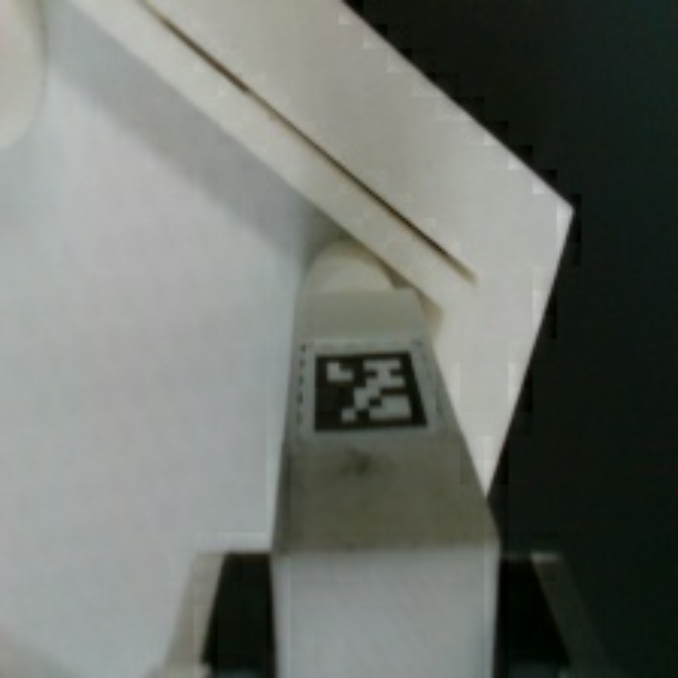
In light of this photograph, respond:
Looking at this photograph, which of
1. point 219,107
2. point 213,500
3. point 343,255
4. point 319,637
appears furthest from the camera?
point 213,500

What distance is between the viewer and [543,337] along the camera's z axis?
166 mm

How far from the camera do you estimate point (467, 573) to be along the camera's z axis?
0.204 ft

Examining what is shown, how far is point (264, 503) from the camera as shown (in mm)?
166

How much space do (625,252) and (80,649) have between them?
205 millimetres

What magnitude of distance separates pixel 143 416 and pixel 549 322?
13.8 cm

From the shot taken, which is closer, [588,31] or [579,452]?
[588,31]

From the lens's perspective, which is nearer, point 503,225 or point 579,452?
point 503,225

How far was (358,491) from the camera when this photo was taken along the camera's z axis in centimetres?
6.8

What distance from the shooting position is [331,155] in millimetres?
124

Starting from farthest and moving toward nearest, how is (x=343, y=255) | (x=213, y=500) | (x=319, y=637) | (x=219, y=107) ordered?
(x=213, y=500) > (x=343, y=255) > (x=219, y=107) > (x=319, y=637)

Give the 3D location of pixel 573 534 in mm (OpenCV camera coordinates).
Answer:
(85, 42, 178)

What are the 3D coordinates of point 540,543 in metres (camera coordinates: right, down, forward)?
(0.073, 0.044, 0.178)

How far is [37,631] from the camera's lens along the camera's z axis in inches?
6.60

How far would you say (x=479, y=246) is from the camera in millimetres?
130

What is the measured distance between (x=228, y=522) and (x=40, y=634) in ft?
0.230

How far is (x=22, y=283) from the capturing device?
0.491 feet

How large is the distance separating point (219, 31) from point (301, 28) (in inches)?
0.78

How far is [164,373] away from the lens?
0.157 metres

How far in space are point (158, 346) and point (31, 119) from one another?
0.051 meters

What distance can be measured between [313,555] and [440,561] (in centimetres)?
1.6

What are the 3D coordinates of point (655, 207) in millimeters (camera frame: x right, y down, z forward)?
(105, -24, 162)

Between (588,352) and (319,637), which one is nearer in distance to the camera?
(319,637)
